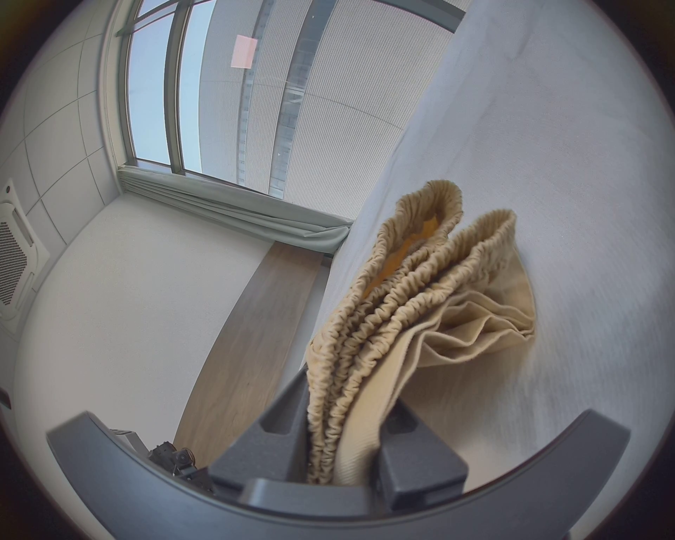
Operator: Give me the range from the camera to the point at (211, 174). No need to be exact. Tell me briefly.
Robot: Roughly 1170 mm.
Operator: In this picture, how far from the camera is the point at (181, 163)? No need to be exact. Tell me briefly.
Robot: Looks like 1107 mm.
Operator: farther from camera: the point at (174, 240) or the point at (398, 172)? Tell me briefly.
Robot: The point at (174, 240), by depth.
